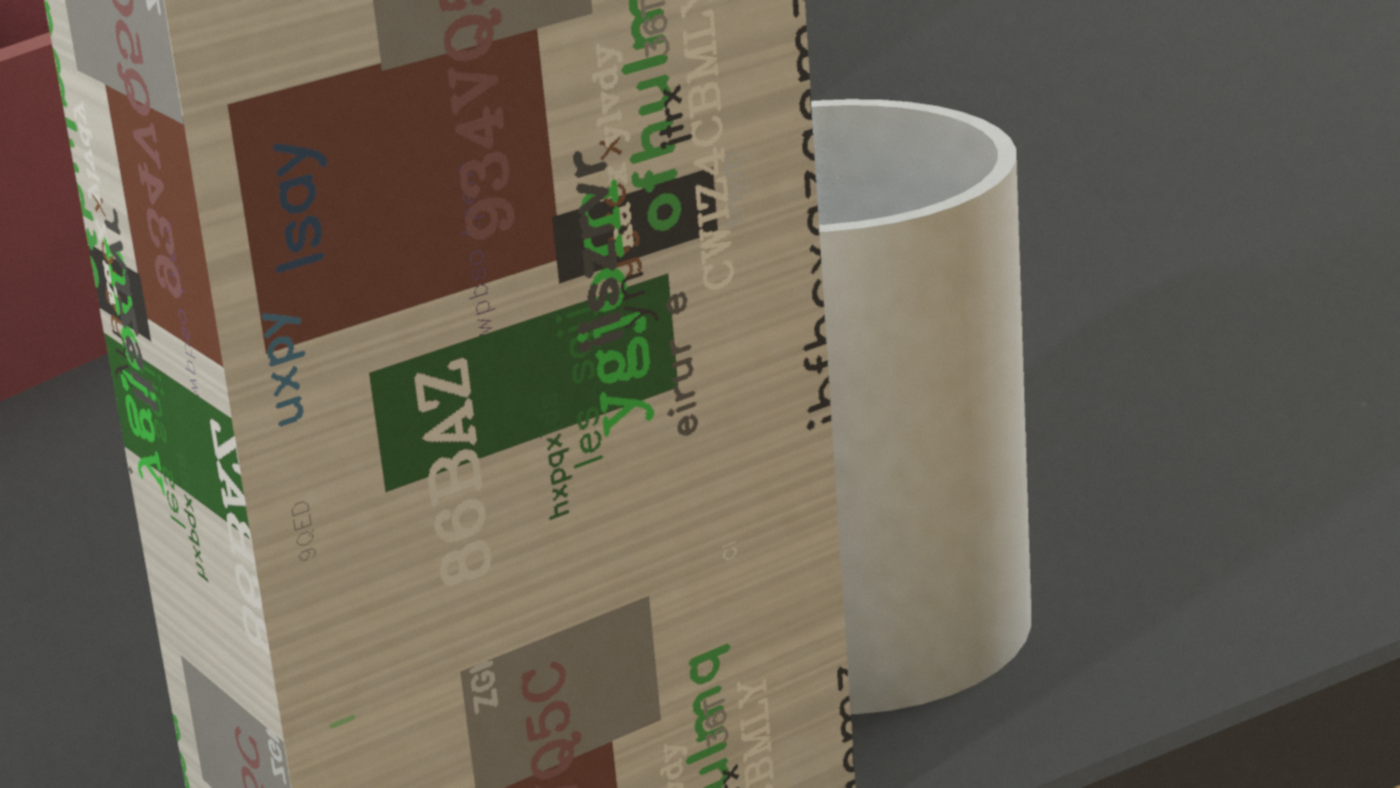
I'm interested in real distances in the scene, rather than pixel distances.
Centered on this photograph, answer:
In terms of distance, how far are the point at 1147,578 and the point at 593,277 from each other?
0.548 feet

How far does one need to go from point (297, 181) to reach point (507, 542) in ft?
0.211

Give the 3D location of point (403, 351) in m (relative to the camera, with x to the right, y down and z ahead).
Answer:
(-0.039, -0.006, 0.368)

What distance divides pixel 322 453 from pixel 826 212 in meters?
0.160

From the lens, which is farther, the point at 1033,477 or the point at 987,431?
the point at 1033,477

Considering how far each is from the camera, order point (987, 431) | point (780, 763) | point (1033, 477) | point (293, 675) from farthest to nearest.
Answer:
point (1033, 477) > point (987, 431) > point (780, 763) > point (293, 675)

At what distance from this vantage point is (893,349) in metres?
0.447

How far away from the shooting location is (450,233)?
36.7 cm

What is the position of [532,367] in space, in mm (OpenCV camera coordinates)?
(-23, -4, 381)

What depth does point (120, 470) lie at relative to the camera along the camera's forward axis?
0.587 meters

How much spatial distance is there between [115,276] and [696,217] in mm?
80

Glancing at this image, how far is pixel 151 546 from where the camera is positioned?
396 mm

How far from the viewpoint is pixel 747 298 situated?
1.310 feet

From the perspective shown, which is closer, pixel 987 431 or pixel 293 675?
pixel 293 675

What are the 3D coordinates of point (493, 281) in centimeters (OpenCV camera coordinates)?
(-2.8, -1.5, 37.3)

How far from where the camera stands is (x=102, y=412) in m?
0.616

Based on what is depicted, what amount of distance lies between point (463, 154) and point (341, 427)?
3.9 cm

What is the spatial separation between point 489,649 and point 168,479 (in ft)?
0.166

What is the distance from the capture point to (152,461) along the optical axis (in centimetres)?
38.5

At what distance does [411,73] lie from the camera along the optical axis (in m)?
0.356

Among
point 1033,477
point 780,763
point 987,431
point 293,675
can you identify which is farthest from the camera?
point 1033,477

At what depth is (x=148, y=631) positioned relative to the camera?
521 millimetres
